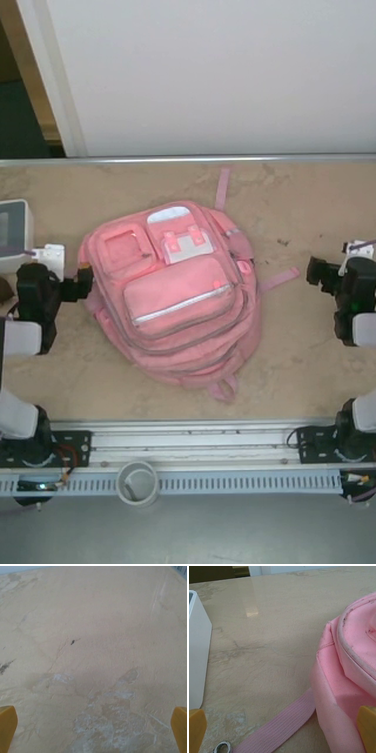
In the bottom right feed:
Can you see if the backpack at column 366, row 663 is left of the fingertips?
No
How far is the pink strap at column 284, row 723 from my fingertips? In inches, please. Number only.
2.5
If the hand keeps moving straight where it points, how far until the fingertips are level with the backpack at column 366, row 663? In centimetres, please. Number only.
2.0
